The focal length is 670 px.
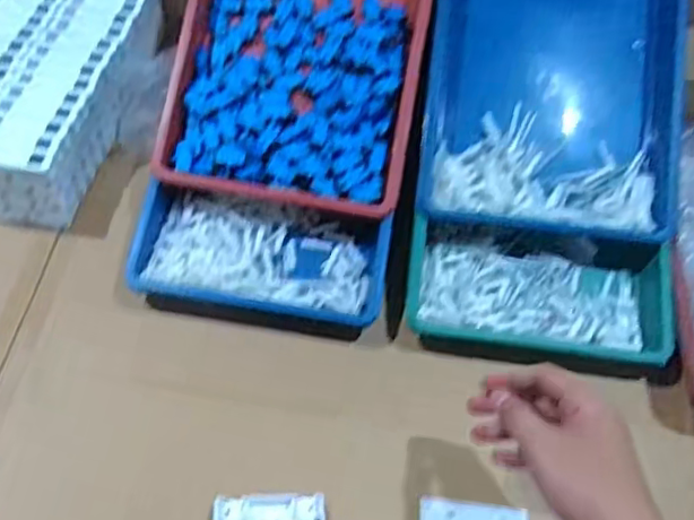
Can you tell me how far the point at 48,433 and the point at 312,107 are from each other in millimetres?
396

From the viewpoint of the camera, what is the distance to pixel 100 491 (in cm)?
54.3

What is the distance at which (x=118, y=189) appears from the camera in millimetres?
713

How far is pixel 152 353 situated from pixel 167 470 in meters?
0.106

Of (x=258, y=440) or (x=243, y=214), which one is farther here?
(x=243, y=214)

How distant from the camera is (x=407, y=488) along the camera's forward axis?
54.9 cm

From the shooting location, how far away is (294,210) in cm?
68.2

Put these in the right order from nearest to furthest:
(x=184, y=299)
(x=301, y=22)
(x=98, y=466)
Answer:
(x=98, y=466) < (x=184, y=299) < (x=301, y=22)

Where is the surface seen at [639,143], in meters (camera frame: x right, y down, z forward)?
(0.284, -0.112, 0.694)

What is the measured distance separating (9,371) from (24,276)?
0.106 metres

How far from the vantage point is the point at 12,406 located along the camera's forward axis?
0.565 metres

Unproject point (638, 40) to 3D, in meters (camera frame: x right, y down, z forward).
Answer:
(0.288, -0.217, 0.716)

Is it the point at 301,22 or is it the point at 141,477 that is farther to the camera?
the point at 301,22

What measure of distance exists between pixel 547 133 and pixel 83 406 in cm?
50.8

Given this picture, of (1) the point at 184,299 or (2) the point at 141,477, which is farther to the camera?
(1) the point at 184,299

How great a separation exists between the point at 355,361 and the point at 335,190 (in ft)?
0.540

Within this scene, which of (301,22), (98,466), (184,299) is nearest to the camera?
(98,466)

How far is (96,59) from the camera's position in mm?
704

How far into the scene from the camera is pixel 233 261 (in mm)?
646

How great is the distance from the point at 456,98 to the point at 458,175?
8.7 centimetres

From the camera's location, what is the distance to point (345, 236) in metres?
0.672

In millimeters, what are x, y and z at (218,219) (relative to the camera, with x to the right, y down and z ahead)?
(-128, -39, 668)

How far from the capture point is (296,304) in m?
0.633
